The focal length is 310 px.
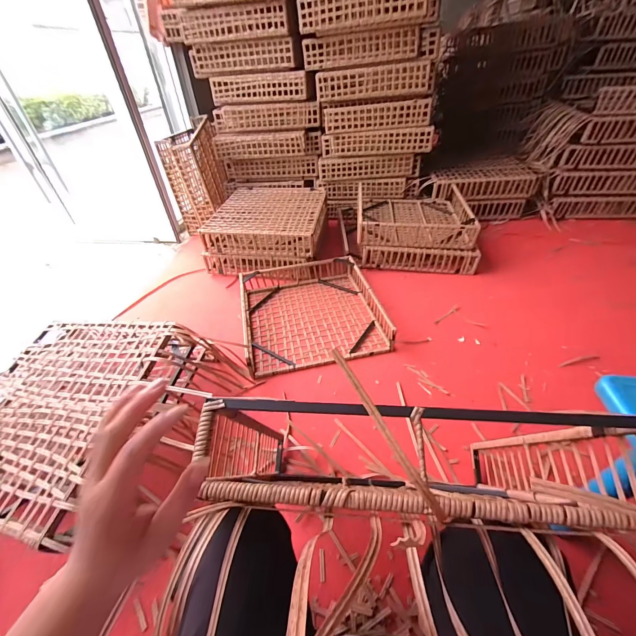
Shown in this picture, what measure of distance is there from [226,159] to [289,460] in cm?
207.0

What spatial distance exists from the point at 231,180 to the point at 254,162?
0.244m

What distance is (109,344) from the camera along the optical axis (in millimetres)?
1029

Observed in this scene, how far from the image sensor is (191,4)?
1.661 meters

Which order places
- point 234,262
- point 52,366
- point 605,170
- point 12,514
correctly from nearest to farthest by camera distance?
point 12,514 < point 52,366 < point 234,262 < point 605,170

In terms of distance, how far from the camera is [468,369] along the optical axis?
1282 millimetres

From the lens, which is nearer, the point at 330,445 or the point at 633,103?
the point at 330,445

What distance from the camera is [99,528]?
21.7cm

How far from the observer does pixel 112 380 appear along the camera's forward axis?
0.907m

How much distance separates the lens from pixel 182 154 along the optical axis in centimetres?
184.8

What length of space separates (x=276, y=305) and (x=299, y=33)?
5.011ft

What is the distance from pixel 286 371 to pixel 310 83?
176.2 cm

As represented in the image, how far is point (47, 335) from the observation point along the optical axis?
114.0cm

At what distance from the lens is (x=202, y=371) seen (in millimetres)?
1139

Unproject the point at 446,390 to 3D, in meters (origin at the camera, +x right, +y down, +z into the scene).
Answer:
(0.503, 0.287, 1.204)

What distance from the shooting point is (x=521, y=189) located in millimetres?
2108

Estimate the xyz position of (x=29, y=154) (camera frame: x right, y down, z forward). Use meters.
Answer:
(-1.858, -1.047, 1.932)

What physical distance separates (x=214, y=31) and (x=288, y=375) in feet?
6.568

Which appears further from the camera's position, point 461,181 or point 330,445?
point 461,181

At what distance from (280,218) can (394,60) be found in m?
1.073

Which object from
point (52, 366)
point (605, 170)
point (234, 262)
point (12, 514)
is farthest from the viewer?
point (605, 170)

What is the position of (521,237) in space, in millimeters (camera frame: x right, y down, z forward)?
(1413, -559, 2170)

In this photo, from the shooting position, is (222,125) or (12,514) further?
(222,125)
